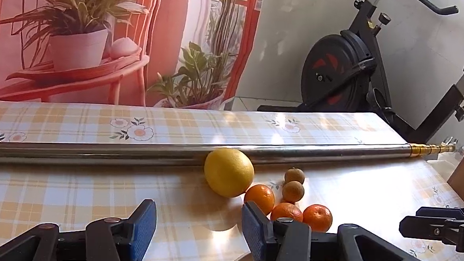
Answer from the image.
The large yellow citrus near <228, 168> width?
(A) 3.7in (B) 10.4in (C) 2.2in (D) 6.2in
(C) 2.2in

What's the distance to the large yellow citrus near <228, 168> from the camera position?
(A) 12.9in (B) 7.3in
(A) 12.9in

